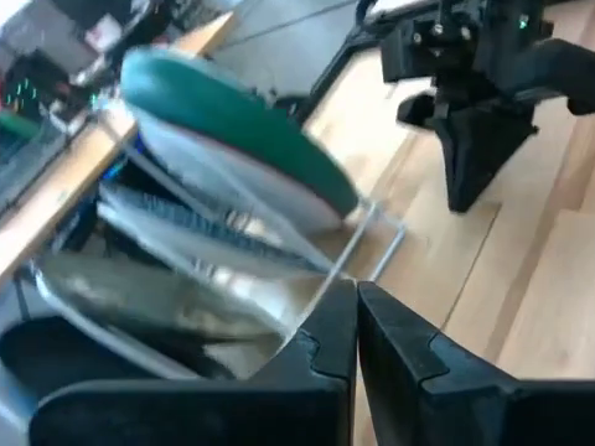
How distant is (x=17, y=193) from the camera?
7.152 feet

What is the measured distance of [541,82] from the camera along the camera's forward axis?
8.49 inches

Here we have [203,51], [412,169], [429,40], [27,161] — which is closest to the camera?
[429,40]

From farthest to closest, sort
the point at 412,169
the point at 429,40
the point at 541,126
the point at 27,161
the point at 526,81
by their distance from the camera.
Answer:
the point at 27,161
the point at 412,169
the point at 541,126
the point at 429,40
the point at 526,81

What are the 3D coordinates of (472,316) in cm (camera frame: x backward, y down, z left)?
(-28.5, 6.8, -12.8)

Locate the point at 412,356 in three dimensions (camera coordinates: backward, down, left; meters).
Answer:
(-0.064, 0.022, -0.019)

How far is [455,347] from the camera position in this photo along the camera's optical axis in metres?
0.066

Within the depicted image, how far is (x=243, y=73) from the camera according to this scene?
12.692ft

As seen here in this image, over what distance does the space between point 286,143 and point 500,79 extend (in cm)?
14.7

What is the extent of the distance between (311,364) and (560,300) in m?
0.260

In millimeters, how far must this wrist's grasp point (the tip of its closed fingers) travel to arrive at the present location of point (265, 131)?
202

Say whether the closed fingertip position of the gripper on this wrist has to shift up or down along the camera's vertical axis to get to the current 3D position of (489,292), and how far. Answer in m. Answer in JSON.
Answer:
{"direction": "down", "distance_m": 0.032}

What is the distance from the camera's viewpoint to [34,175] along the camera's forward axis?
2204 mm

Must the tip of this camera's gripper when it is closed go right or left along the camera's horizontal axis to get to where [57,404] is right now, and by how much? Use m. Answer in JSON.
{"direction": "left", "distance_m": 0.037}

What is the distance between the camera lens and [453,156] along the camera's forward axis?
0.303 meters

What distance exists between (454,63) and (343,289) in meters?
0.244

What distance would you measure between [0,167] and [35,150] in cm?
28.3

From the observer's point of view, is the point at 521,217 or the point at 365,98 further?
the point at 365,98

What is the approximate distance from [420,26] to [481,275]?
0.607ft

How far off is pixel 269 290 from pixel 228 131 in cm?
21.2

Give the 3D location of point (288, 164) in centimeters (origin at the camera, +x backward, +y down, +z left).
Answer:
(-29.8, -4.3, 0.6)

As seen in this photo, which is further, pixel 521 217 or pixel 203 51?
pixel 203 51

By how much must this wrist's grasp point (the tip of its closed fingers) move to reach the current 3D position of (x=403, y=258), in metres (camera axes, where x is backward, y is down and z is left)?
(-0.247, 0.012, -0.079)

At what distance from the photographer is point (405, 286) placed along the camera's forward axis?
337 mm

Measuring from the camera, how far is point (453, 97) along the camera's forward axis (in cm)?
30.4

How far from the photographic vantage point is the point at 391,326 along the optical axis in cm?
7.5

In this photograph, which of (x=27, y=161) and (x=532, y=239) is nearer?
(x=532, y=239)
